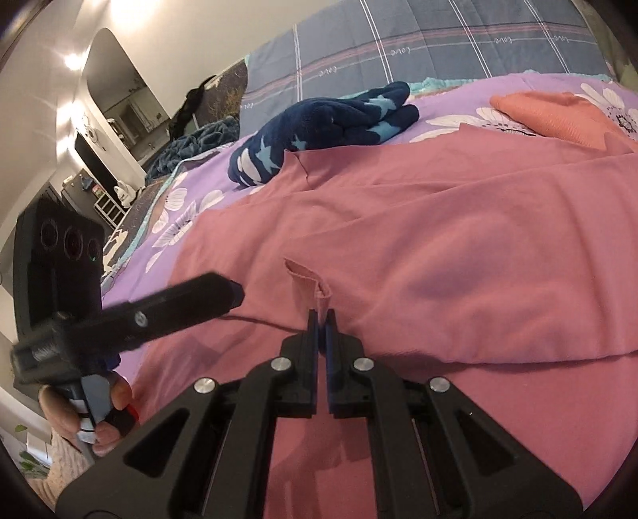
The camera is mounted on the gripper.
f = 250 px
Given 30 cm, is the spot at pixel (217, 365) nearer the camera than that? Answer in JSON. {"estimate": true}
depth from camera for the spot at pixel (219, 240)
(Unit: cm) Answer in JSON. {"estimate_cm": 25.9}
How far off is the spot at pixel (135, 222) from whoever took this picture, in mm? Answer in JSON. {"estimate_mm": 715}
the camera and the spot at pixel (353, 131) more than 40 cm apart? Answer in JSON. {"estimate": false}
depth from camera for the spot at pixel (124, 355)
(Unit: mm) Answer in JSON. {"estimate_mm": 222}
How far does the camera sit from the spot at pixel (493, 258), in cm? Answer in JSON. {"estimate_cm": 10.5}
